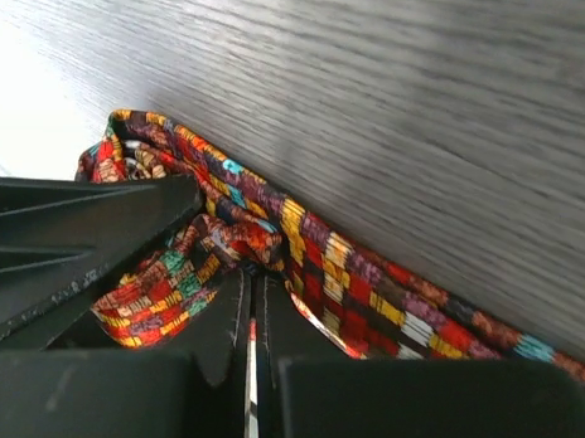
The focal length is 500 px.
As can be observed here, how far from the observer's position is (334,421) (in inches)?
1.24

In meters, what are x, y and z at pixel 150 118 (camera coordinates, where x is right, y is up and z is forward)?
(-0.043, 0.030, 0.146)

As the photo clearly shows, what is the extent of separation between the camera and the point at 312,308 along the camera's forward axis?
0.444ft

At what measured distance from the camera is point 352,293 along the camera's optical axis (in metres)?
0.114

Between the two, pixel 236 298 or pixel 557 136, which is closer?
pixel 557 136

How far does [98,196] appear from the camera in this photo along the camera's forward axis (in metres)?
0.144

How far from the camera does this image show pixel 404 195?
0.094m

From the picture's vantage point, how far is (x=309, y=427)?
3.2cm

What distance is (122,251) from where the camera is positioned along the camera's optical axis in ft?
0.429

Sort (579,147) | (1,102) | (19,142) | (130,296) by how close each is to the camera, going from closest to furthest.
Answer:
1. (579,147)
2. (130,296)
3. (1,102)
4. (19,142)

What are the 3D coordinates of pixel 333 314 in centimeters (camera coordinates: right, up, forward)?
(1.0, -2.4, 12.7)

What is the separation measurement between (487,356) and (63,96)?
19.5 centimetres

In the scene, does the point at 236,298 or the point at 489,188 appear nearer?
the point at 489,188

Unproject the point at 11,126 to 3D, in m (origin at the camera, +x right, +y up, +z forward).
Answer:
(-0.200, 0.066, 0.340)

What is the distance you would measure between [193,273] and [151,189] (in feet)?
0.091

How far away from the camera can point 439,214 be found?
9.0 centimetres

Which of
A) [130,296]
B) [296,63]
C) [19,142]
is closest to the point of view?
[296,63]

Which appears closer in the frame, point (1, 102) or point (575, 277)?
point (575, 277)

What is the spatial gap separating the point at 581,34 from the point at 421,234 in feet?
0.157

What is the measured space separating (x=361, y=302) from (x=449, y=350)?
2.2cm

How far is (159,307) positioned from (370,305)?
0.064 metres

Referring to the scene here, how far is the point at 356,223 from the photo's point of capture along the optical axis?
0.363ft
